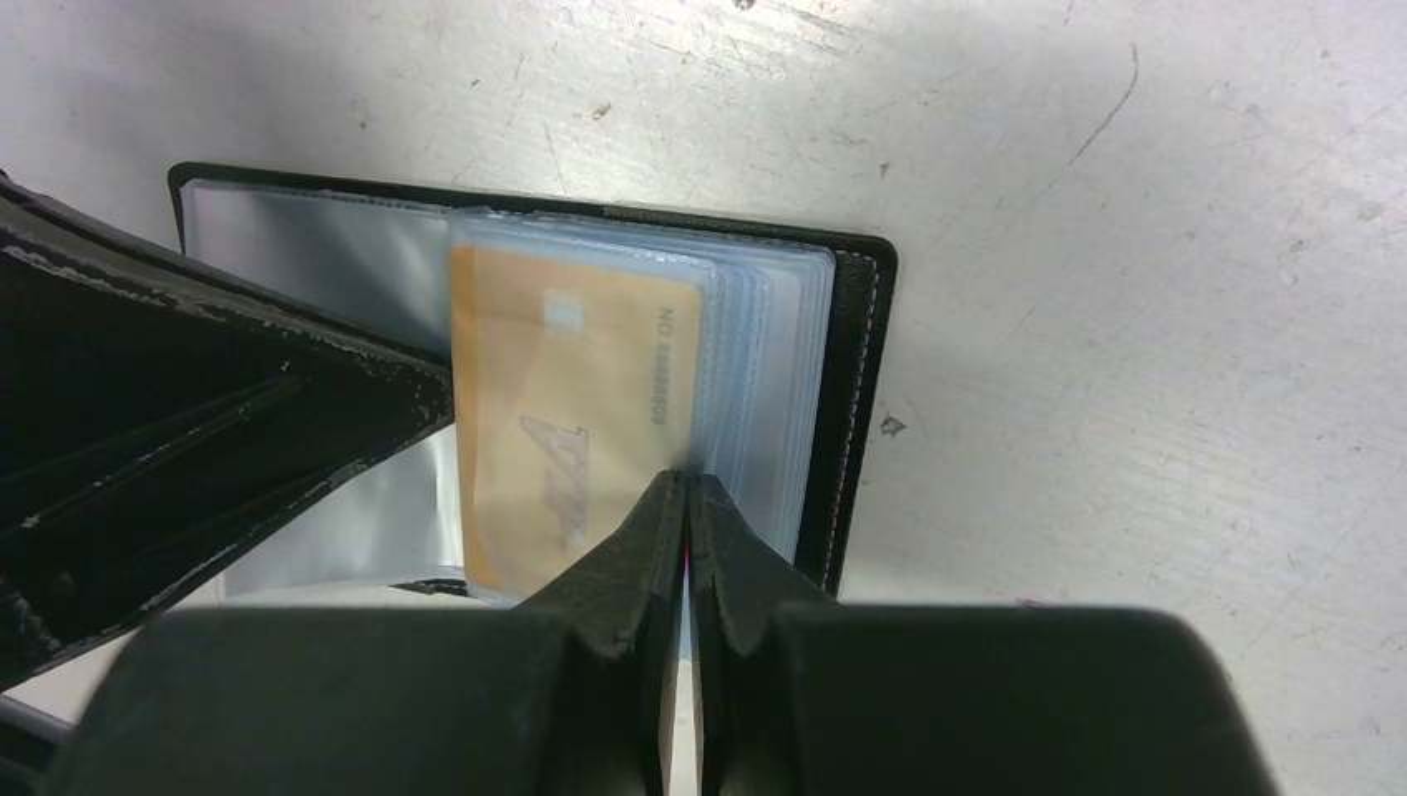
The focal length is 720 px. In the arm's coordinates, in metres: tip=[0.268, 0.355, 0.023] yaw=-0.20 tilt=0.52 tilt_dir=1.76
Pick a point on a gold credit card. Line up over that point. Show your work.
Gold credit card: at (573, 335)
Where the gripper would land: (697, 453)
Error right in the image: about -0.023 m
Error up in the image: about 0.029 m
Image right, in the arm's axes = (cos(yaw), sin(yaw)) = (cos(-0.20), sin(-0.20)) = (0.980, -0.199)
Image up, in the arm's axes = (-sin(yaw), cos(yaw)) = (0.199, 0.980)
Move = error right * image right + error up * image up = -0.023 * (0.980, -0.199) + 0.029 * (0.199, 0.980) = (-0.017, 0.033) m
Goal = tip + move = (0.268, 0.355) + (-0.017, 0.033) = (0.251, 0.388) m
Distance to move = sqrt((-0.017)^2 + 0.033^2) = 0.037 m
Lined up already (within 0.02 m)? 0.037 >= 0.02, so no
